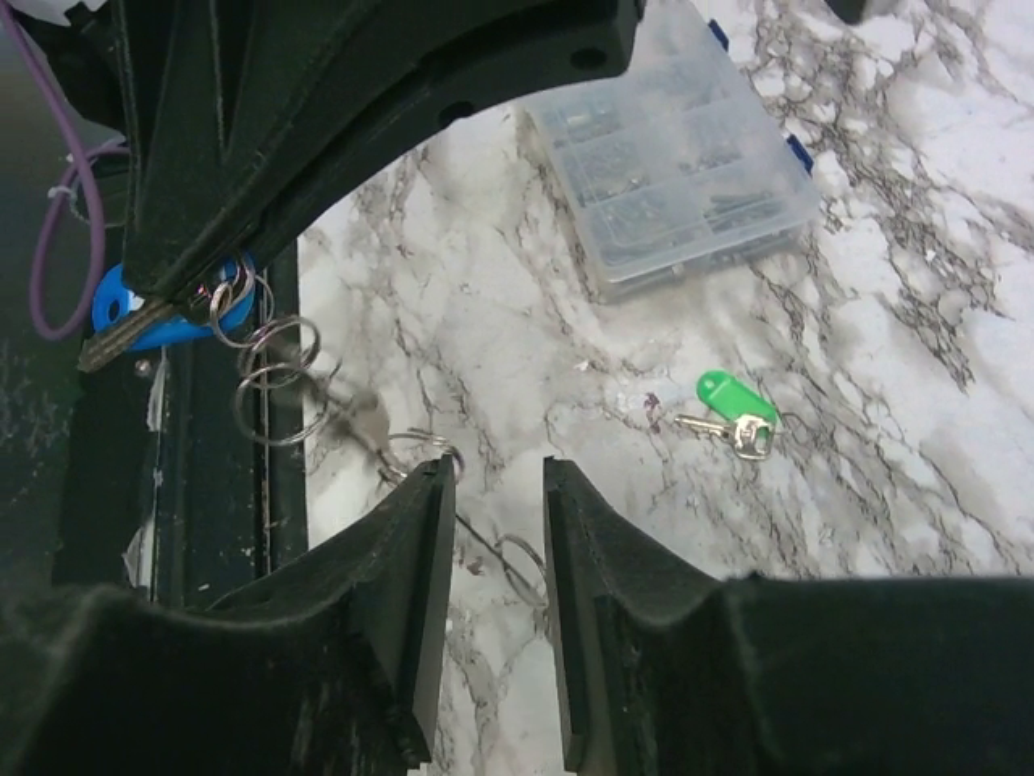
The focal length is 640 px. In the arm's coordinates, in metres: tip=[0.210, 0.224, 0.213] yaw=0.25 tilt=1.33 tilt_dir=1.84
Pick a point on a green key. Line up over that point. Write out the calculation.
Green key: at (719, 388)
Going straight down, the gripper lands at: (552, 601)
Offset right in the image ≈ 0.100 m
Offset up in the image ≈ 0.114 m
Image right, in the arm's axes = (cos(yaw), sin(yaw)) = (cos(0.25), sin(0.25)) = (0.969, 0.247)
Image up, in the arm's axes = (-sin(yaw), cos(yaw)) = (-0.247, 0.969)
Move = offset right × image right + offset up × image up = 0.100 × (0.969, 0.247) + 0.114 × (-0.247, 0.969) = (0.069, 0.135) m
Target = tip + move = (0.210, 0.224) + (0.069, 0.135) = (0.279, 0.359) m
Distance to move = √(0.069² + 0.135²) = 0.152 m
Lined up before the move (within 0.02 m)? 0.152 ≥ 0.02, so no
